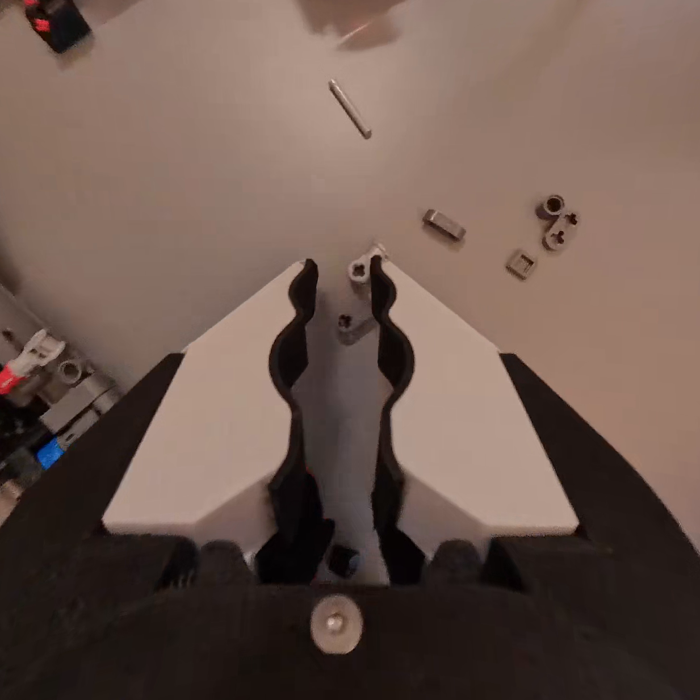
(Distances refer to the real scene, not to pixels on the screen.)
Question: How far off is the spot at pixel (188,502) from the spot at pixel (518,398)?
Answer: about 58 mm

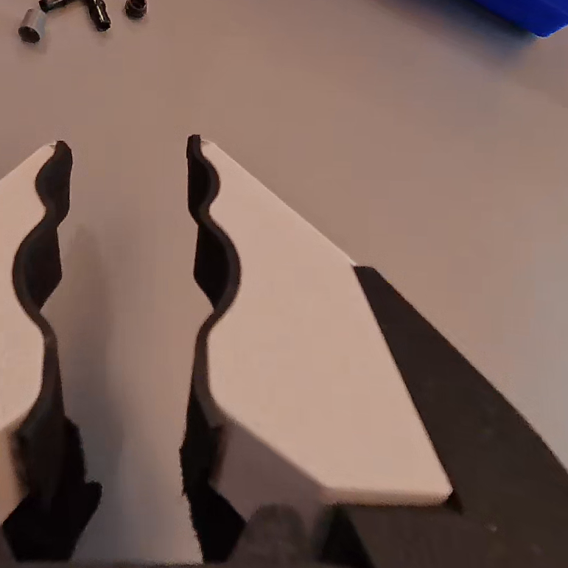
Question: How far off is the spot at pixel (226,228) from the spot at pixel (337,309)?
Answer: about 24 mm

